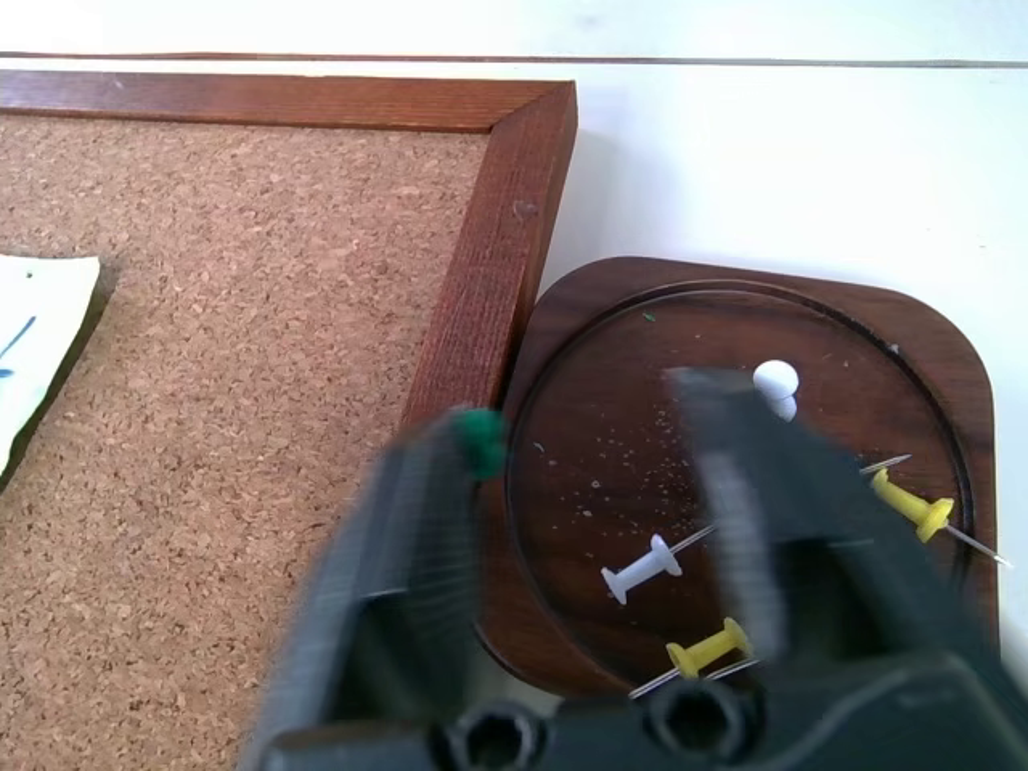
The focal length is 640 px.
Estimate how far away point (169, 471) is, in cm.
13.1
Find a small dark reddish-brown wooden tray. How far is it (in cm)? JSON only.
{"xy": [916, 346], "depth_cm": 12.6}
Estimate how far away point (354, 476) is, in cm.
12.5
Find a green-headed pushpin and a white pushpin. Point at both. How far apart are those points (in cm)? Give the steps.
Green-headed pushpin: at (477, 440), depth: about 11.9 cm
White pushpin: at (644, 571), depth: about 11.6 cm
Gap across the image: about 3.9 cm
Depth gap = 11.9 - 11.6 = 0.3 cm
Distance = sqrt(gap across the image^2 + depth gap^2) = sqrt(3.9^2 + 0.3^2) = 3.9 cm
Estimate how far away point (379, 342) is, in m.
0.140
